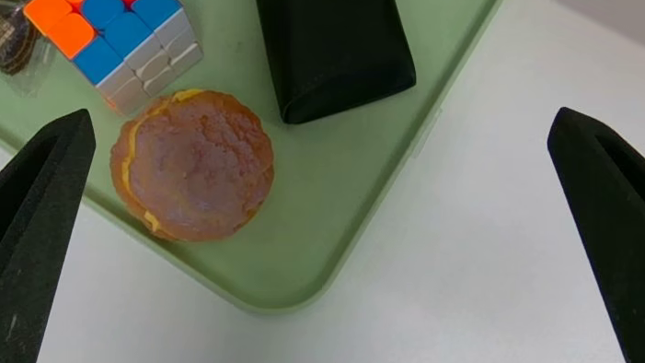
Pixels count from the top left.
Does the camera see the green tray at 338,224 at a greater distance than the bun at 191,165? Yes.
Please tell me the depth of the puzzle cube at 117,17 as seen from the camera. 0.266m.
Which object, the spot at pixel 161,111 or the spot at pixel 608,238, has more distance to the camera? The spot at pixel 161,111.
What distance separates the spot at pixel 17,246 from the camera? 0.078m.
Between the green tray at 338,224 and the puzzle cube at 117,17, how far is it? 0.148m.
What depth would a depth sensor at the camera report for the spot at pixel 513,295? 0.305m.
